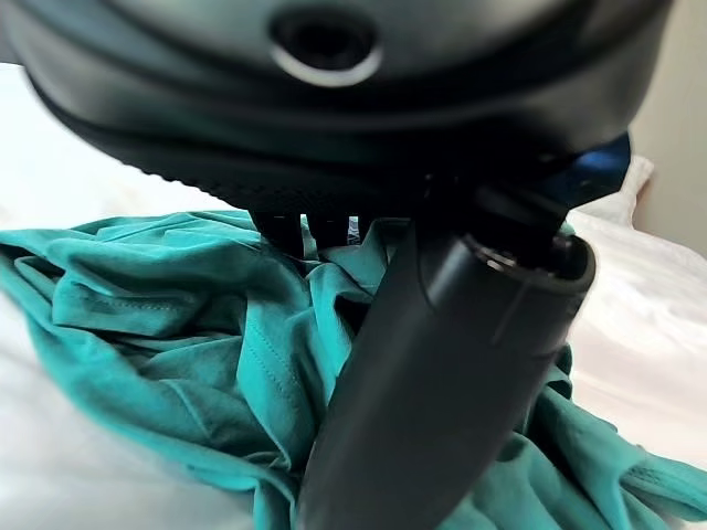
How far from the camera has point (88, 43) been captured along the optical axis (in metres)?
0.040

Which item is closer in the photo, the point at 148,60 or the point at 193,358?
the point at 148,60

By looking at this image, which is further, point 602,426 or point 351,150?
point 602,426

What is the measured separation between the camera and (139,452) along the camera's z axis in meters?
0.115

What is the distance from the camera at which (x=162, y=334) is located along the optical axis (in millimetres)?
114

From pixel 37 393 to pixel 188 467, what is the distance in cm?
6.0

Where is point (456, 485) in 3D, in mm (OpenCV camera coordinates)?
(19, 44, 71)

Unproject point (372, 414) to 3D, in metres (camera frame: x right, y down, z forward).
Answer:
(0.001, 0.028, 0.069)

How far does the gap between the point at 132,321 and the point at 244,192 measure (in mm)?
74

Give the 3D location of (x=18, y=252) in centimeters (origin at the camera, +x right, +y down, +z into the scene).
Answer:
(-12.6, -0.9, 11.9)

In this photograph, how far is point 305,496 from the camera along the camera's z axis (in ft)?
0.285

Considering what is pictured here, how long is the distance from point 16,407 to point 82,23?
0.135m

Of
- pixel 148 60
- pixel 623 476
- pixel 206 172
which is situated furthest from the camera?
pixel 623 476

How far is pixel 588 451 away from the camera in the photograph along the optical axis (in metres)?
0.103

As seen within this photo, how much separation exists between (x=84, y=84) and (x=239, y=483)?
0.335ft

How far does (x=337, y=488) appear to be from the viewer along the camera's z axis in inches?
3.07

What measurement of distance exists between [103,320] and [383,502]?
10.9cm

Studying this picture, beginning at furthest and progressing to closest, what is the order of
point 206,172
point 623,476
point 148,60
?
1. point 623,476
2. point 206,172
3. point 148,60

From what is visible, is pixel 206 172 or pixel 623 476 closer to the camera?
pixel 206 172

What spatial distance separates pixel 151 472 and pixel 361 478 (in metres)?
0.082

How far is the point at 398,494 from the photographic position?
0.234 ft

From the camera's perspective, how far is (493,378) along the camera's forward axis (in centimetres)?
5.8

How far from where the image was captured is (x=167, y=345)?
0.370 ft
